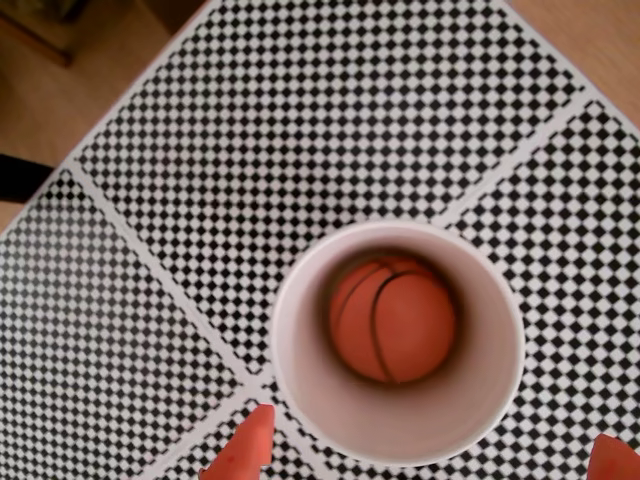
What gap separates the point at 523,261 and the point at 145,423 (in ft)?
0.879

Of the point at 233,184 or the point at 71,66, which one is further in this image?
the point at 71,66

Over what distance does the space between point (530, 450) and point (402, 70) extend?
234 mm

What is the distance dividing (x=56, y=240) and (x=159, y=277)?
0.087m

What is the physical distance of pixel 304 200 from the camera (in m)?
0.217

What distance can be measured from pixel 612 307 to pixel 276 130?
8.59 inches

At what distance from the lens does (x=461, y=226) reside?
201 mm

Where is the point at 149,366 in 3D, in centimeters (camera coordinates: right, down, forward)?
(-11.7, 8.4, 24.2)

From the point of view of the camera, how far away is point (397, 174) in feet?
0.679

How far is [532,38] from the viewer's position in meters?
0.194

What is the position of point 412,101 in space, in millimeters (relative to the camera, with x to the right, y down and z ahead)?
(55, -84, 204)

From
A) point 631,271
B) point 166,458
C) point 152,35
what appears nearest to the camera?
point 631,271

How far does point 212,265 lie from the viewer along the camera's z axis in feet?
0.751

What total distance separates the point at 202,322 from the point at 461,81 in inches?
8.63

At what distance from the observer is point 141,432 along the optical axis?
24.5 cm

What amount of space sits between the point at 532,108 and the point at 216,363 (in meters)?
0.248

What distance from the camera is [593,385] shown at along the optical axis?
19.3cm

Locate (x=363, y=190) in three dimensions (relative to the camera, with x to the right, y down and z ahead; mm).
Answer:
(28, -33, 211)

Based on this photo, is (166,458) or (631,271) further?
(166,458)

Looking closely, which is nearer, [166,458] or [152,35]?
[166,458]

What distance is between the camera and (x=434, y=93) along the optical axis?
20.2 cm

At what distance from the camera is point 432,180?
20.4 centimetres

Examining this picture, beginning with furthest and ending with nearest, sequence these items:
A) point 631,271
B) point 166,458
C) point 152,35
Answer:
point 152,35 → point 166,458 → point 631,271
